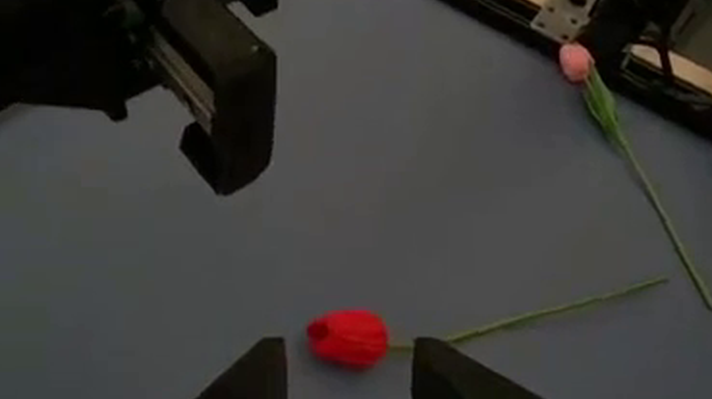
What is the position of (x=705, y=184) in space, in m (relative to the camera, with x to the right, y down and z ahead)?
(0.347, -0.013, 0.661)

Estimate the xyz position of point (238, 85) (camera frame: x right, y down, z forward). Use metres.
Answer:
(-0.031, -0.029, 0.162)

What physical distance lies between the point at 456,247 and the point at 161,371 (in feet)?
0.80

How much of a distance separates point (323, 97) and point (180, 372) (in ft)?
1.00

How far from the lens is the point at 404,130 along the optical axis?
0.57m

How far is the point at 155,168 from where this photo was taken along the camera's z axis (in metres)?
0.45

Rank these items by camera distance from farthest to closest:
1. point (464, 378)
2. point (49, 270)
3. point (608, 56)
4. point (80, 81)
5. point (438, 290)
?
point (608, 56) > point (438, 290) > point (49, 270) > point (80, 81) > point (464, 378)

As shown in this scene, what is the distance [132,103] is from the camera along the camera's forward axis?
48.7cm

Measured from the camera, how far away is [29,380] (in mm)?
309

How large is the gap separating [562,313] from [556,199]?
0.423ft

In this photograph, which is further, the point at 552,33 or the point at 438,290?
the point at 552,33

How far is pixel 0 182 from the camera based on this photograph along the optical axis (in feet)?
1.29

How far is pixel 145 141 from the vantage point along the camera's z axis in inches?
18.18

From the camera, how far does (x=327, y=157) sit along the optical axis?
51.2 centimetres

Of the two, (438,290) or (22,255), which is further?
(438,290)

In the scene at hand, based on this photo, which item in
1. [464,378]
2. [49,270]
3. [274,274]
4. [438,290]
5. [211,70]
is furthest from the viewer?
[438,290]

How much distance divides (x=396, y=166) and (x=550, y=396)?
0.22 meters

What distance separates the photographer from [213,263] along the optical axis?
402 mm

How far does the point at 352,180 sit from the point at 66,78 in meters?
0.32

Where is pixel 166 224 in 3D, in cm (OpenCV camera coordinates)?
(-12.8, 1.7, 41.3)

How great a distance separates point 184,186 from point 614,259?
13.85 inches

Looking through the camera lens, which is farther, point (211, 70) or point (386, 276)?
point (386, 276)

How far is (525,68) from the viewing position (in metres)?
0.72
